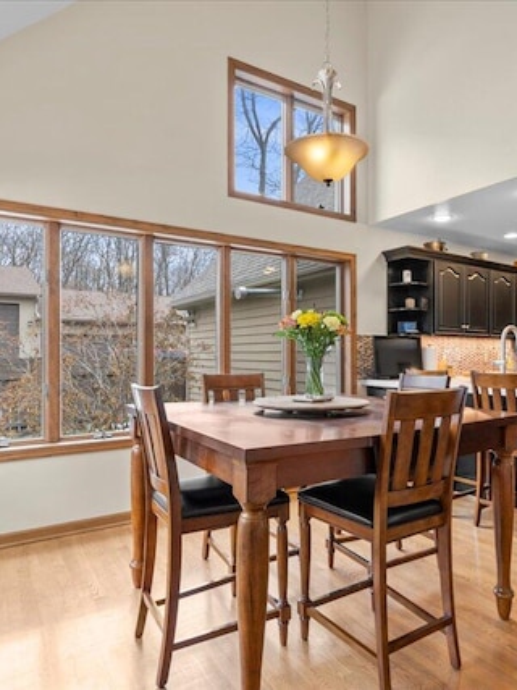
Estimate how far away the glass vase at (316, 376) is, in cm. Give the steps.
Edge pixels: (308, 355), (318, 402)
Real span ≈ 22.9 cm
Span in pixels = √((318 - 308)² + (402 - 355)²) = 48 px
Focal length ≈ 510 px
Depth = focal length × real span / span in pixels = 510 × 22.9 / 48 = 243.3 cm
